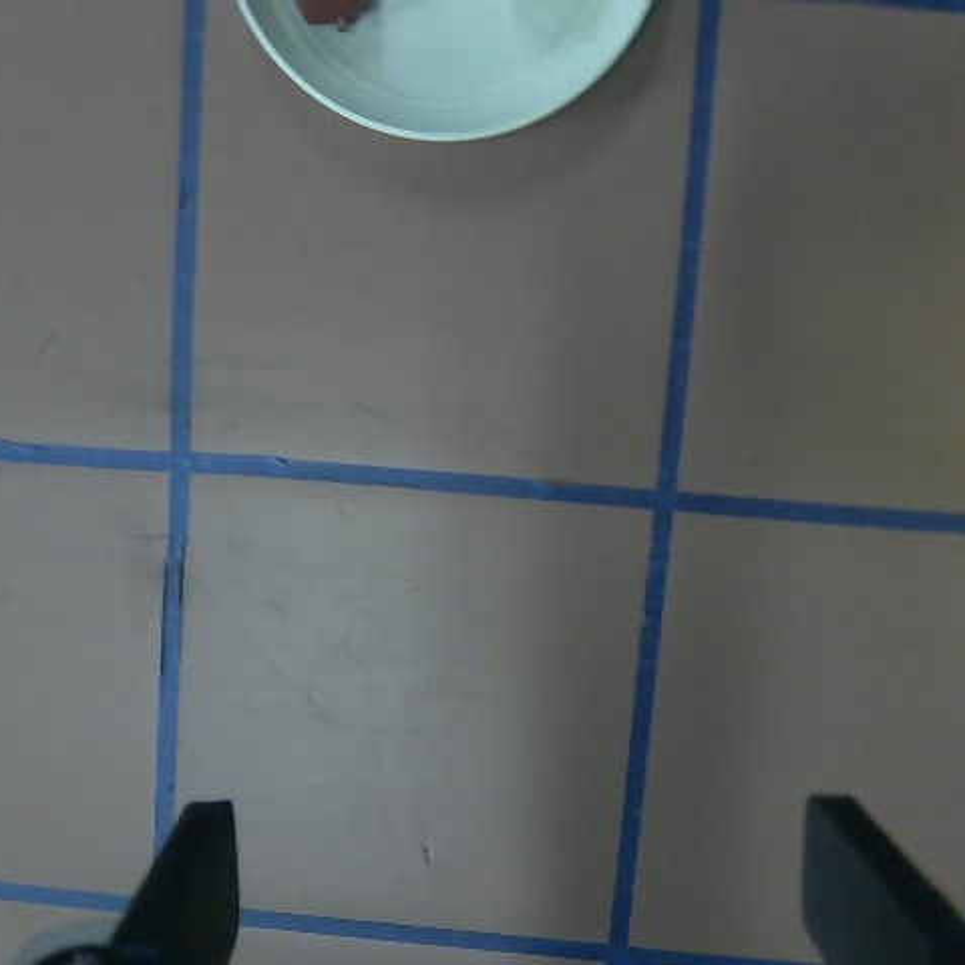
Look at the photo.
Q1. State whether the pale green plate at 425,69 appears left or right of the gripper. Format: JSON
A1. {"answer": "left"}

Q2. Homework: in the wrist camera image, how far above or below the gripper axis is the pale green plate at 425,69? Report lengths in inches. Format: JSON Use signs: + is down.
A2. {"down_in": -9}

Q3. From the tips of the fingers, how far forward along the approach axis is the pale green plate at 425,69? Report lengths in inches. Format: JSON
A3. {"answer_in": 12}

